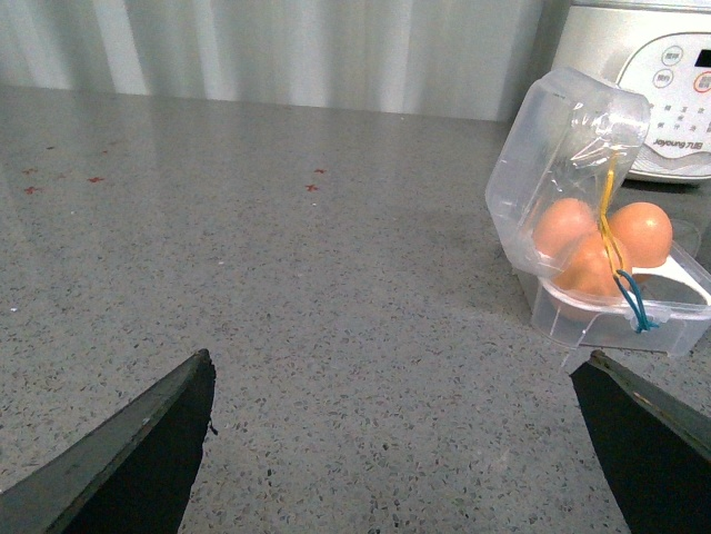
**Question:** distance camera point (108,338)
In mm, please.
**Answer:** I'd say 243 mm.

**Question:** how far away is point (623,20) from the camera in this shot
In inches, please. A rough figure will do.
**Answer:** Depth: 17 in.

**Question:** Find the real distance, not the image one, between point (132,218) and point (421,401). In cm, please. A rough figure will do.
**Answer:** roughly 28 cm

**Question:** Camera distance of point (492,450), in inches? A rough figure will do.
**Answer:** It's about 8 in away.

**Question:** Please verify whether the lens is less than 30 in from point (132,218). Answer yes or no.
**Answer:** Yes.

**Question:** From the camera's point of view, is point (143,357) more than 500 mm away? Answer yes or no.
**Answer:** No.

